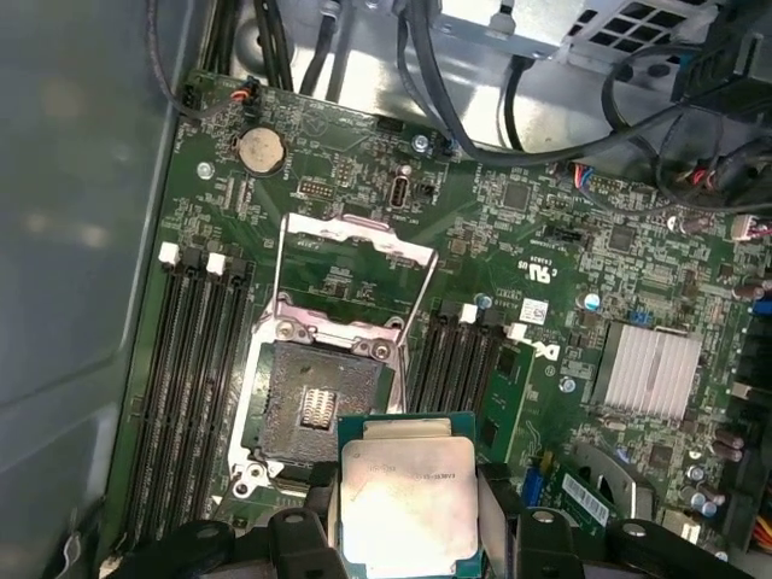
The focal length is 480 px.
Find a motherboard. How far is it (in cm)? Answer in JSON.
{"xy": [572, 322], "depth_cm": 23.9}
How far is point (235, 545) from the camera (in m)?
0.105
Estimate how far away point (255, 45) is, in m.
0.229
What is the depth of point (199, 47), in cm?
22.3
